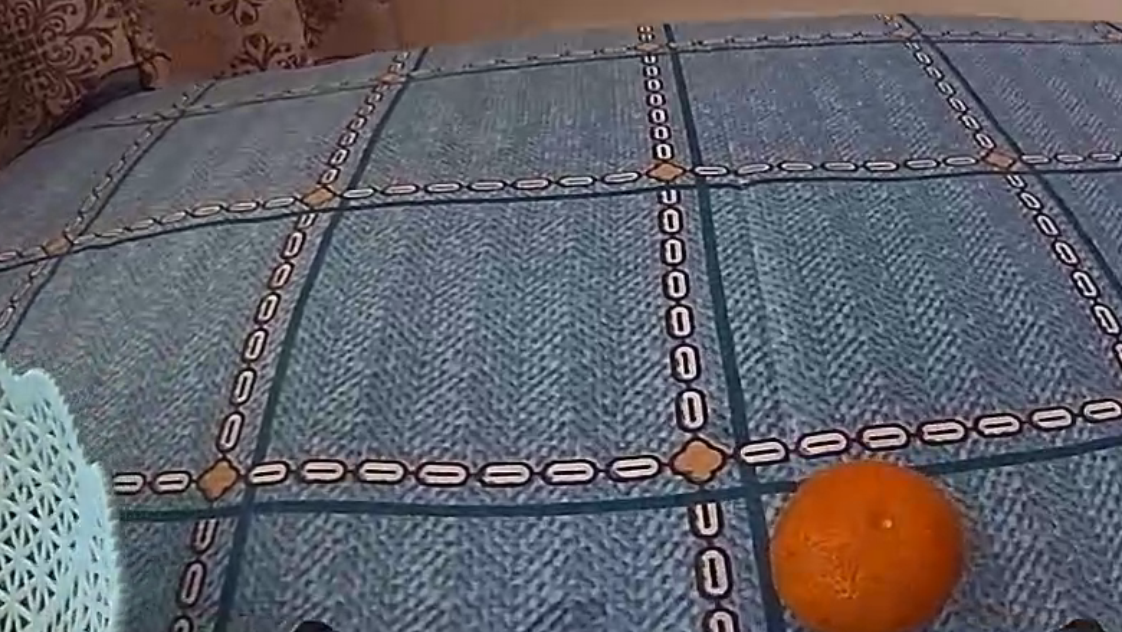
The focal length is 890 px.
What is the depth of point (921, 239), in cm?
27.8
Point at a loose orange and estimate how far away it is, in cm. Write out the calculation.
Pixel: (868, 554)
Edge pixels: (807, 628), (927, 477)
Apparent span = √((927 - 807)² + (628 - 477)²) = 193 px
True span ≈ 3.9 cm
Depth = focal length · true span / apparent span = 890 · 3.9 / 193 = 18.0 cm
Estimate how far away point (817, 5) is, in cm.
99.2
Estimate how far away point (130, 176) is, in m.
0.339
